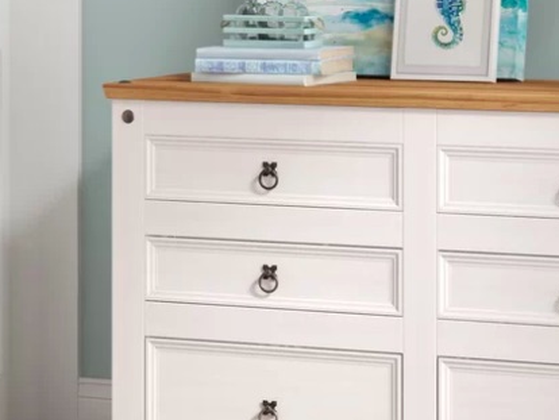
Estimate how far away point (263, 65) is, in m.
3.21
